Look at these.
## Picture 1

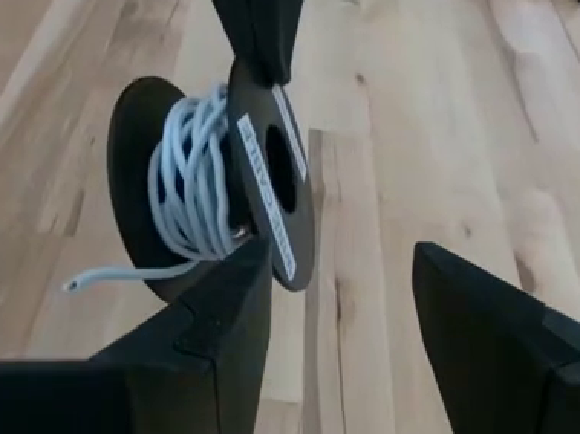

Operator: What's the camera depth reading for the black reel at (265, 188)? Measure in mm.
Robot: 124
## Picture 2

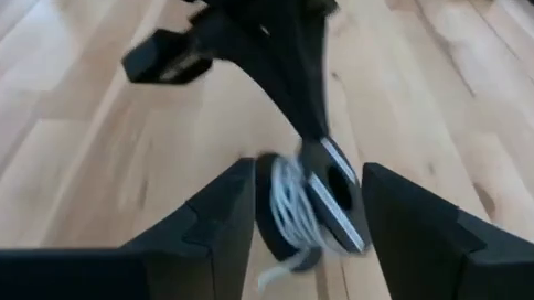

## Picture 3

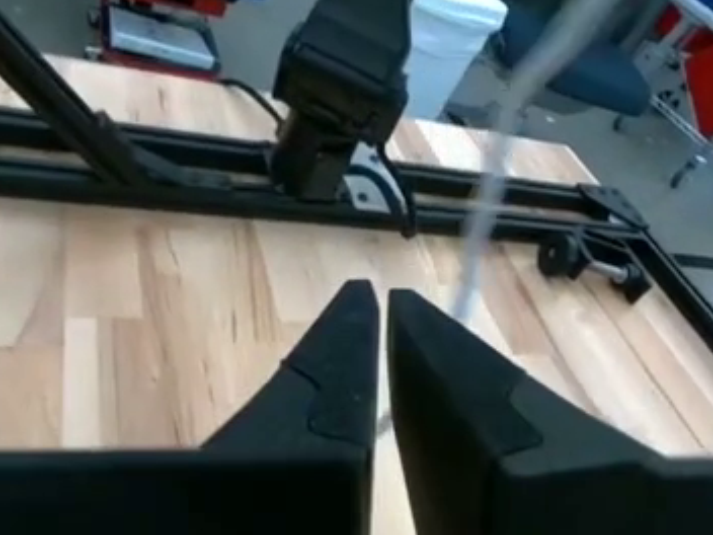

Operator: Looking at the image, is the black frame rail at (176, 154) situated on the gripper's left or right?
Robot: left
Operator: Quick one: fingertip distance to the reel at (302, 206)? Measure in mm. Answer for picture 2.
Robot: 62
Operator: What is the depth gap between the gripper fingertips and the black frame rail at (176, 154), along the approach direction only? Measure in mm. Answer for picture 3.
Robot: 375
